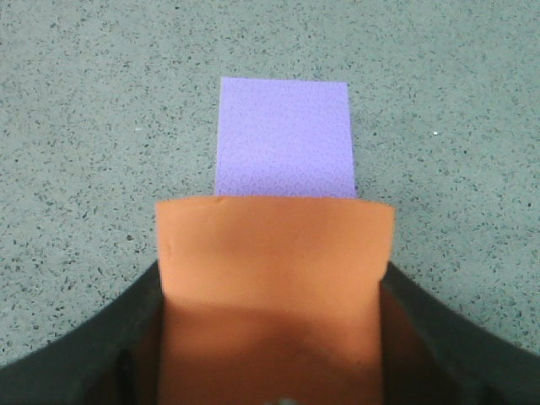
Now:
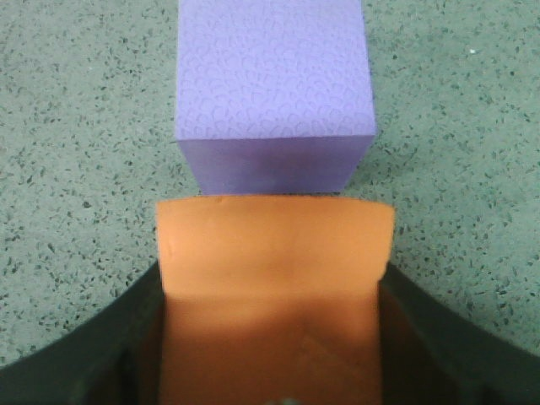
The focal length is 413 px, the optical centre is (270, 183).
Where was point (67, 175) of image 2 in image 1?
[115, 214]
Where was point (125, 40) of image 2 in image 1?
[165, 108]
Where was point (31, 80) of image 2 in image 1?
[89, 136]
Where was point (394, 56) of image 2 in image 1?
[374, 134]
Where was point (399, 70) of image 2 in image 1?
[378, 144]
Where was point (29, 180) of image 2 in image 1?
[84, 216]
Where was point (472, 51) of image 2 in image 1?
[435, 132]
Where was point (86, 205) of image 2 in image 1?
[129, 238]
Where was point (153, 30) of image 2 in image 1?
[187, 102]
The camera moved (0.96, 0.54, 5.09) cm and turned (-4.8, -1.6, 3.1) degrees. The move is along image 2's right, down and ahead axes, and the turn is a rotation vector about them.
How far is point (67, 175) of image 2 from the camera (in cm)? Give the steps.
In image 1: (115, 214)
Lens distortion: small
Corrected for the turn = (115, 214) rotated by (4.8, 1.6, -3.1) degrees = (129, 187)
Disparity in x = 129 - 67 = 62 px
Pixels from centre = 129 - 270 = -141 px
Depth = (focal length * move right - pixels from centre * move ahead) / disparity = (413 * 0.96 - (-141) * 5.09) / 62 = (396.48 - (-717.69)) / 62 = 1114.17 / 62 = 18.0 cm
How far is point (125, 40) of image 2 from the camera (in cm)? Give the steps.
In image 1: (165, 108)
Lens distortion: small
Corrected for the turn = (165, 108) rotated by (4.8, 1.6, -3.1) degrees = (171, 78)
Disparity in x = 171 - 125 = 46 px
Pixels from centre = 171 - 270 = -99 px
Depth = (focal length * move right - pixels from centre * move ahead) / disparity = (413 * 0.96 - (-99) * 5.09) / 46 = (396.48 - (-503.91)) / 46 = 900.39 / 46 = 19.6 cm
